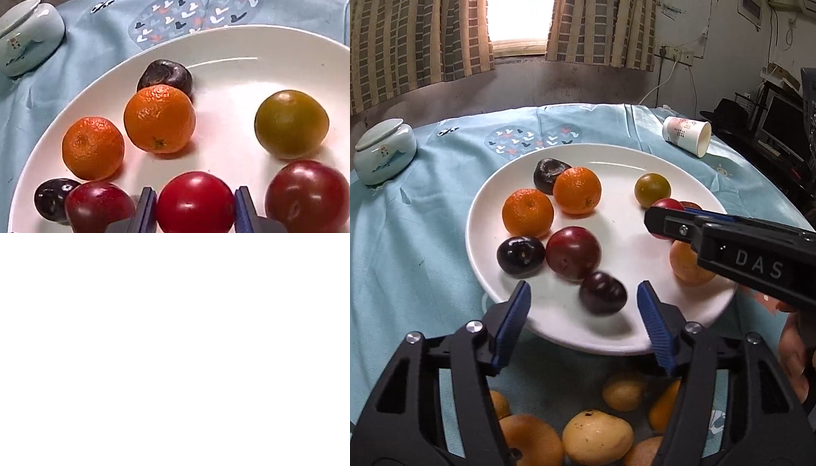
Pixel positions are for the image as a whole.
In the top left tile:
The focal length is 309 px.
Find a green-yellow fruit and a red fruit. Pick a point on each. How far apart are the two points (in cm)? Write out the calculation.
Green-yellow fruit: pixel (292, 122), depth ≈ 15.6 cm
Red fruit: pixel (195, 208), depth ≈ 11.1 cm
Gap across the image ≈ 5.9 cm
Depth gap = 15.6 − 11.1 = 4.5 cm
Distance = √(gap across the image² + depth gap²) = √(5.9² + 4.5²) = 7.4 cm
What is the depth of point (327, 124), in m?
0.160
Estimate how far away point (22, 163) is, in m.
0.264
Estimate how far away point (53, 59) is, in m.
0.403
